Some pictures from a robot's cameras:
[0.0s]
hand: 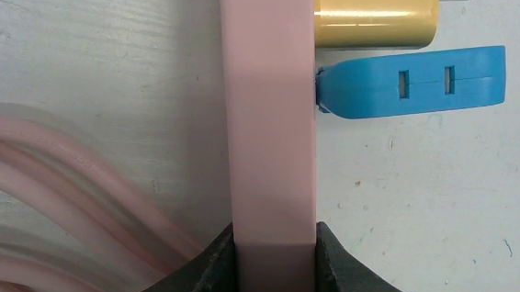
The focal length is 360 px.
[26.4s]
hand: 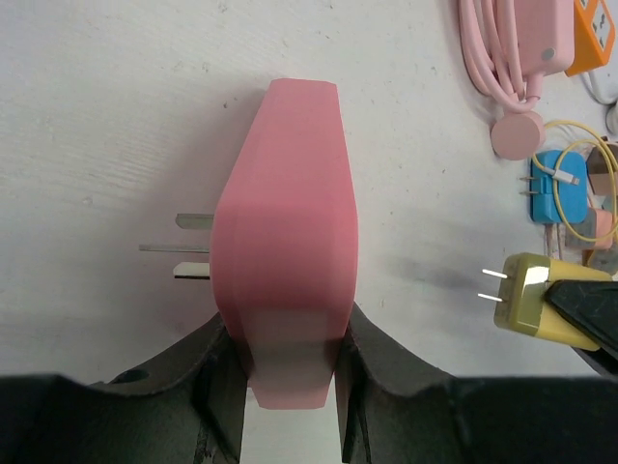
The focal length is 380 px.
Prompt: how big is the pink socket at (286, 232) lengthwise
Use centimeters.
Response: 13 cm.

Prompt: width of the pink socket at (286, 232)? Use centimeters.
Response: I'd say 3 cm.

